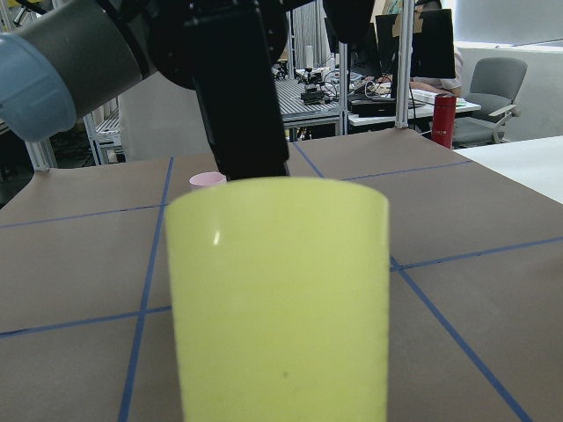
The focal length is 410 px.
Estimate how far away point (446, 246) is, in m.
0.699
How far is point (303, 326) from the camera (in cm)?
12.1
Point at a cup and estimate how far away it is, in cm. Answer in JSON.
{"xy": [278, 259], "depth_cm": 12.0}
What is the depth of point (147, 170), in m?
1.205
